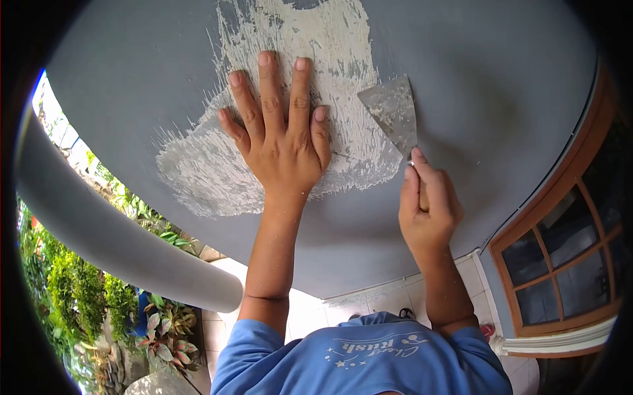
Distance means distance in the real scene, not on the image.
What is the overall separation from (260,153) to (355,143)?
118mm

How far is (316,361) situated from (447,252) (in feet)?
0.753

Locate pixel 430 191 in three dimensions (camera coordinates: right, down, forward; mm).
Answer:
(106, -11, 187)

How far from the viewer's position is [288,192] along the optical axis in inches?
9.27

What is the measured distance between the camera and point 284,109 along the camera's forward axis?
180mm

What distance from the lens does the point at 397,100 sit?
7.35 inches

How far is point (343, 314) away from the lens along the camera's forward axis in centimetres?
124.0

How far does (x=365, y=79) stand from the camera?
17.5cm

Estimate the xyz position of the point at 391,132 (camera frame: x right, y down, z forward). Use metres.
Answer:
(0.070, -0.075, 0.202)

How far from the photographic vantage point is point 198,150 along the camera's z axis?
0.201 meters

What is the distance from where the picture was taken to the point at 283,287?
32.3 centimetres

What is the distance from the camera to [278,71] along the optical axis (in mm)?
151

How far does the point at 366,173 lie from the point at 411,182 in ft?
0.340

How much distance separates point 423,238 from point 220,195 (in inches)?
11.13

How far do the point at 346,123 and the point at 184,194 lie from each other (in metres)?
0.253

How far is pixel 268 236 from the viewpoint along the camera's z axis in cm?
27.2

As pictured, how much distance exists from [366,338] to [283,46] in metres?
0.383

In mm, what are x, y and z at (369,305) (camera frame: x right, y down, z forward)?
(305, 716, 1257)
